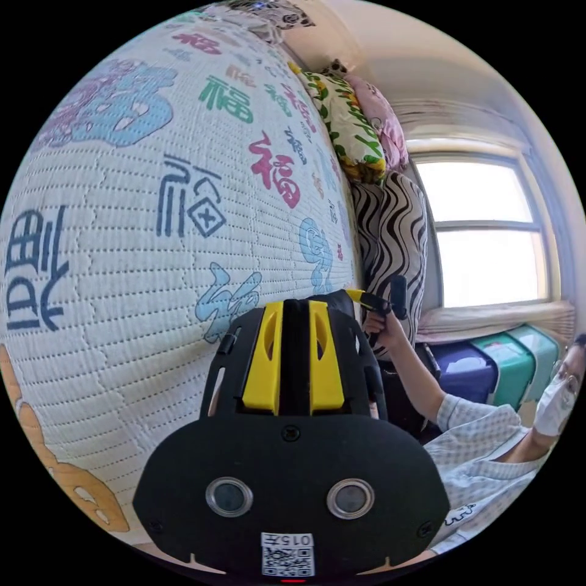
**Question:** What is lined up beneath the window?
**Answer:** A row of storage bins is lined up beneath the window.

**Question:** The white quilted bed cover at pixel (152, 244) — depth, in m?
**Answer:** Its depth is about 0.098 m.

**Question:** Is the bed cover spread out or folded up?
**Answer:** The bed cover is spread out flat.

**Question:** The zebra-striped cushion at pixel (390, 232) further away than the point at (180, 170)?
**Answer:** yes

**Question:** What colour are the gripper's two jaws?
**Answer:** Yellow and black

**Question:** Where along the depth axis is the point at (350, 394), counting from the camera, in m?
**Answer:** 0.064 m or so.

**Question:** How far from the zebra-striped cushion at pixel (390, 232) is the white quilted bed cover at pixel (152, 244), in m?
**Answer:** Just about 0.992 m.

